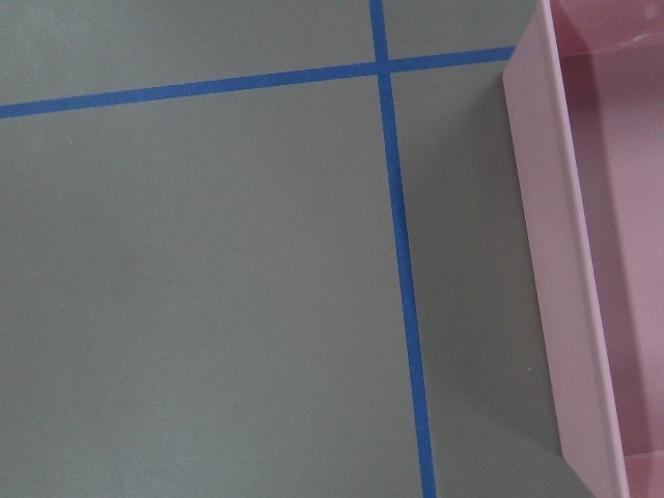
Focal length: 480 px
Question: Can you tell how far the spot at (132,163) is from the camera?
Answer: Somewhere near 37.1 centimeters.

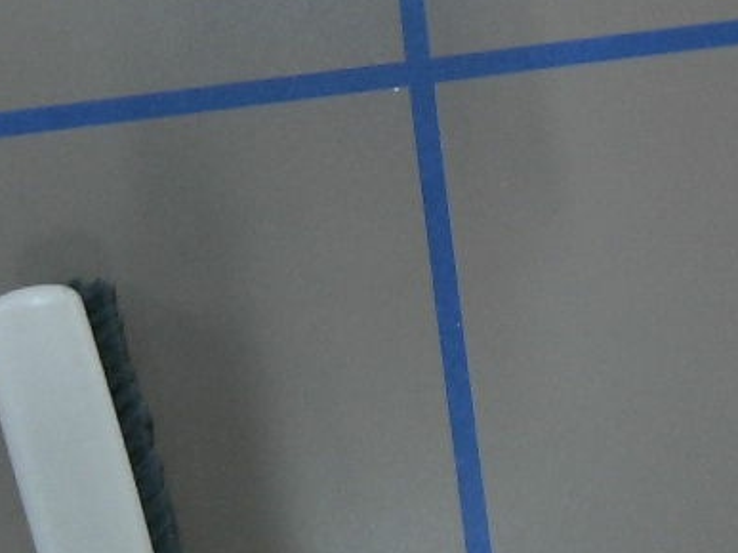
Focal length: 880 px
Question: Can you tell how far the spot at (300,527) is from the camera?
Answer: Somewhere near 35.0 centimeters.

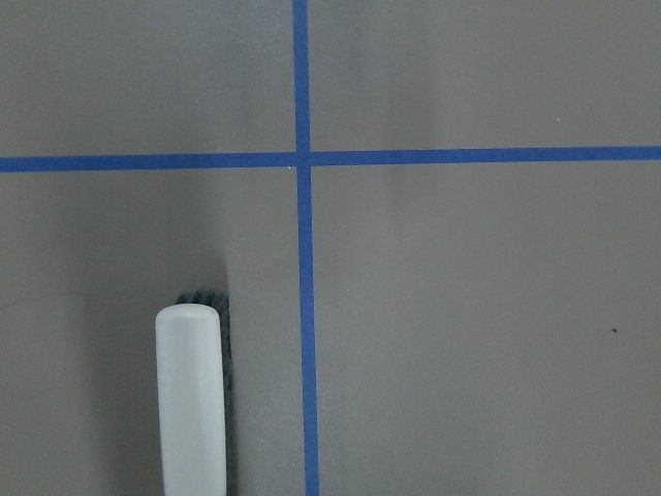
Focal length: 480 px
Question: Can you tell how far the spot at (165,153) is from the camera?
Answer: Somewhere near 32.8 centimeters.

